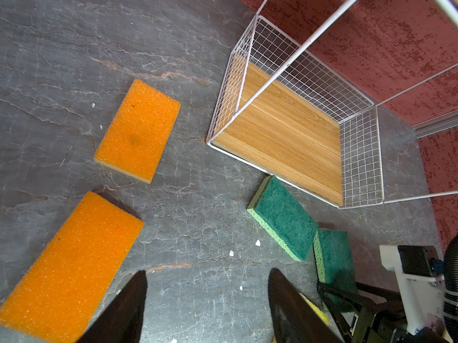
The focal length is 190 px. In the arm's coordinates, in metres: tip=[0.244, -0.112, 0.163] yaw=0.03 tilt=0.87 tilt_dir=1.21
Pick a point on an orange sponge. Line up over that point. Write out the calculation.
Orange sponge: at (48, 309)
Going straight down, the gripper lands at: (150, 256)
Offset right in the image ≈ -0.086 m
Offset up in the image ≈ -0.035 m
Image right, in the arm's axes = (cos(yaw), sin(yaw)) = (cos(0.03), sin(0.03)) = (1.000, 0.030)
Image up, in the arm's axes = (-sin(yaw), cos(yaw)) = (-0.030, 1.000)
Move = offset right × image right + offset up × image up = -0.086 × (1.000, 0.030) + (-0.035) × (-0.030, 1.000) = (-0.085, -0.038) m
Target = tip + move = (0.244, -0.112) + (-0.085, -0.038) = (0.159, -0.150) m
Length of the move = √((-0.085)² + (-0.038)²) = 0.093 m
Lined up to begin with (within 0.02 m)? 0.093 ≥ 0.02, so no
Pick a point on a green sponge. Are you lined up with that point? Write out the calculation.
Green sponge: at (275, 209)
Going straight down, the gripper lands at: (150, 256)
Offset right in the image ≈ 0.179 m
Offset up in the image ≈ 0.059 m
Image right, in the arm's axes = (cos(yaw), sin(yaw)) = (cos(0.03), sin(0.03)) = (1.000, 0.030)
Image up, in the arm's axes = (-sin(yaw), cos(yaw)) = (-0.030, 1.000)
Move = offset right × image right + offset up × image up = 0.179 × (1.000, 0.030) + 0.059 × (-0.030, 1.000) = (0.177, 0.064) m
Target = tip + move = (0.244, -0.112) + (0.177, 0.064) = (0.421, -0.048) m
Length of the move = √(0.177² + 0.064²) = 0.188 m
Lined up (within 0.02 m)? 0.188 ≥ 0.02, so no
